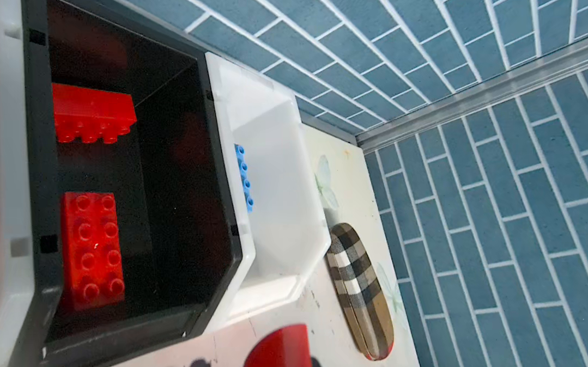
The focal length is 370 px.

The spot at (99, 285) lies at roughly 20.6 cm from the camera.
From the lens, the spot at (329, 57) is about 45.8 cm away.
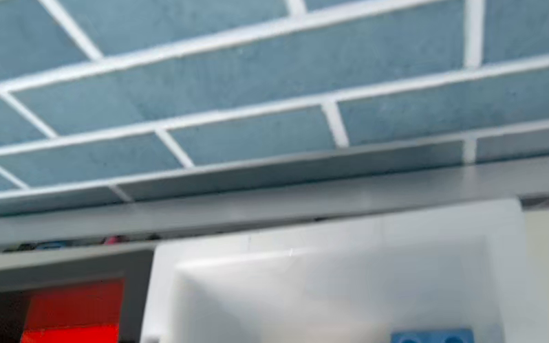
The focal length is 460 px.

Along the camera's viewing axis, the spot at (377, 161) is 26.3 cm out.
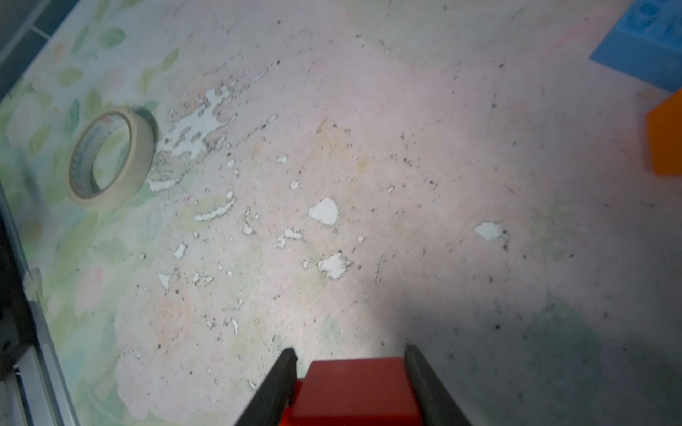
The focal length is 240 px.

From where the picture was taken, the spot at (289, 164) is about 18.2 cm away.
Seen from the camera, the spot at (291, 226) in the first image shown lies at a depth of 34.2 cm.
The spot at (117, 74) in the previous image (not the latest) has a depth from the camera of 22.4 cm.
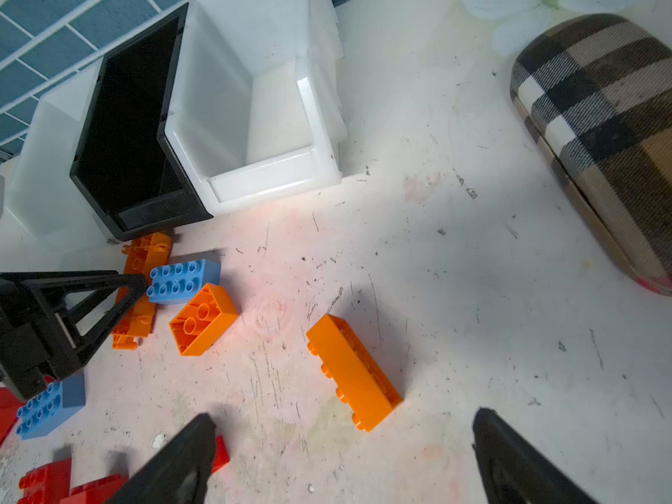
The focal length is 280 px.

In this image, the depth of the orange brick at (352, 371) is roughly 16.2 cm.
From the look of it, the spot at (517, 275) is 17.3 cm from the camera.
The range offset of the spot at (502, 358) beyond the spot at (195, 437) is 8.2 cm.
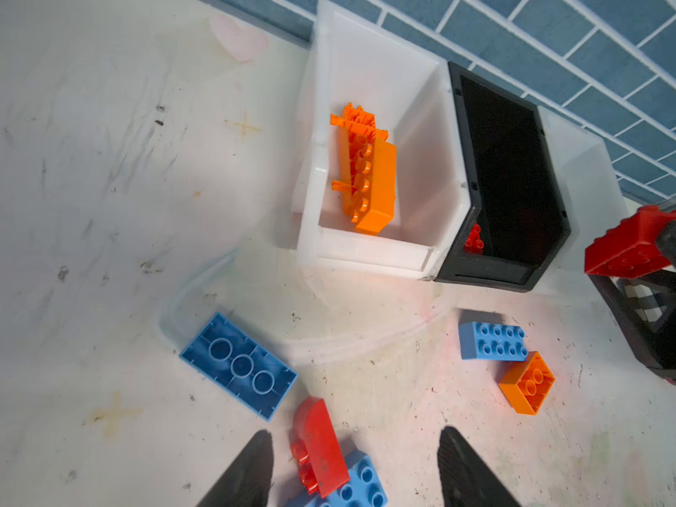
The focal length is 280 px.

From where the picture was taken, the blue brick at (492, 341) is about 25.3 cm away.
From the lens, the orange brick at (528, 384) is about 25.3 cm away.
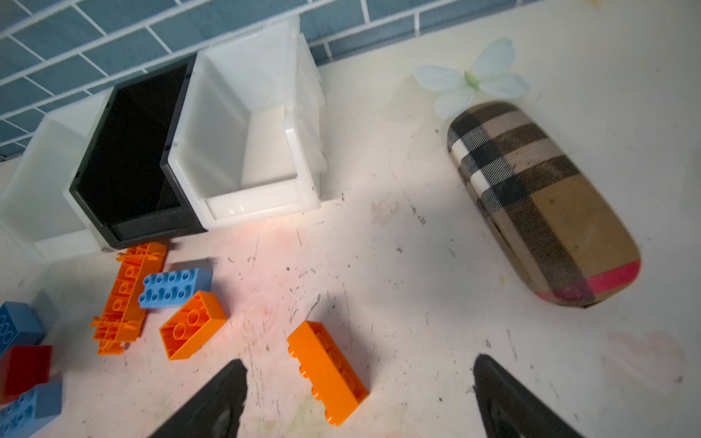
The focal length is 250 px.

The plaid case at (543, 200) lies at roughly 16.9 cm from the camera.
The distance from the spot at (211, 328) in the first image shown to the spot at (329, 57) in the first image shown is 33.3 cm.
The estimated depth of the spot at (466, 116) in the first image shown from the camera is 68.6 cm.
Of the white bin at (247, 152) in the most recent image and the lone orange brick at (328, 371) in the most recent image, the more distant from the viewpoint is the white bin.
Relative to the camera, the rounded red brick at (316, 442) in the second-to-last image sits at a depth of 16.8 cm.
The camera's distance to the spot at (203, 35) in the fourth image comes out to 26.0 cm.
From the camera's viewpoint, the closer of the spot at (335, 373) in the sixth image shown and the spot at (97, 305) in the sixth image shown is the spot at (335, 373) in the sixth image shown.
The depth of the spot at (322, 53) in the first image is 44.6 cm.
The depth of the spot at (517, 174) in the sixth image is 18.0 cm.
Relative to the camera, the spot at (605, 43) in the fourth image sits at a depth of 16.1 cm.
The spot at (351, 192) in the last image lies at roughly 25.5 cm from the camera.
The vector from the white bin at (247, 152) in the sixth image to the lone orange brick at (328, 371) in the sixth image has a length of 25.6 cm.
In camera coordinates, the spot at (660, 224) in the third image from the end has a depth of 13.2 cm.
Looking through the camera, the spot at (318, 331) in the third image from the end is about 17.8 cm away.
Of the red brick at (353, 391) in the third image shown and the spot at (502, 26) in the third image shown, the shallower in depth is the red brick at (353, 391) in the third image shown.
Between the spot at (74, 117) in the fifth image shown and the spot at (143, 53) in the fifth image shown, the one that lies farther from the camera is the spot at (143, 53) in the fifth image shown.
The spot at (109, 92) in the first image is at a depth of 22.9 cm.
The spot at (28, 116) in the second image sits 25.4 cm from the camera.
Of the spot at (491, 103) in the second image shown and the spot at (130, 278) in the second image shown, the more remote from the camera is the spot at (491, 103) in the second image shown.
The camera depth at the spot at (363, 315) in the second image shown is 18.2 cm.
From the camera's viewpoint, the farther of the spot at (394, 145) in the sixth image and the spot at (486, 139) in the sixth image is the spot at (394, 145) in the sixth image.
